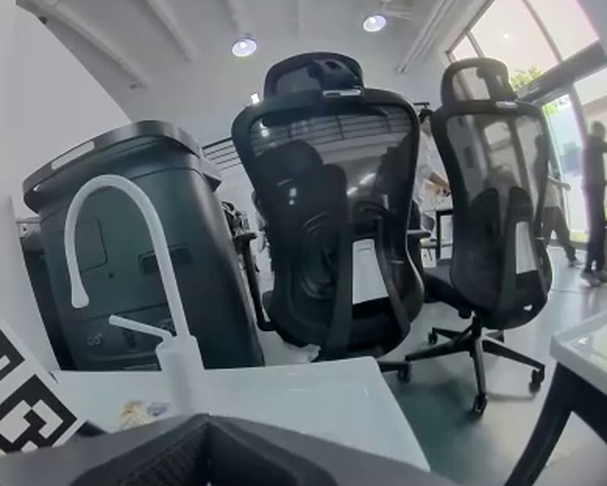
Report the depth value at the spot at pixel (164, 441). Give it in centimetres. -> 5.2
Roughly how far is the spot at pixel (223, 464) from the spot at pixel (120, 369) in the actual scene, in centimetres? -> 59.0
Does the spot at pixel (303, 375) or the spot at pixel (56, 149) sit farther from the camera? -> spot at pixel (56, 149)
